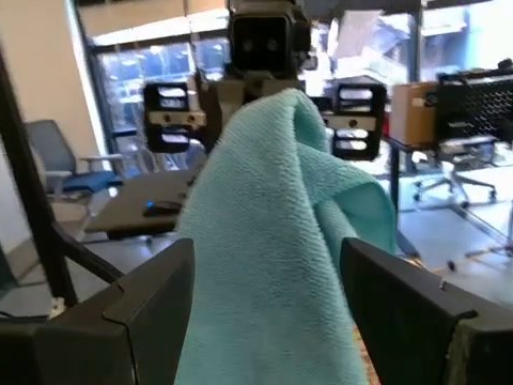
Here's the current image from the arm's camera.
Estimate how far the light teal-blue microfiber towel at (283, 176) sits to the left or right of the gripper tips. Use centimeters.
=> 0.7 centimeters right
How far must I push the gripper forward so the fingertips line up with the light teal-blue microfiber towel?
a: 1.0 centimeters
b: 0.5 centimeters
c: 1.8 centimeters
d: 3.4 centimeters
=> d
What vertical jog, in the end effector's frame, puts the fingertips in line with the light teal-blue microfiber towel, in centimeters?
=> 1.4 centimeters up
